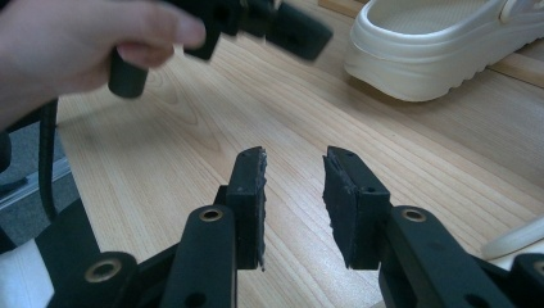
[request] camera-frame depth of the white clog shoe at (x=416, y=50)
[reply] 18.9 centimetres
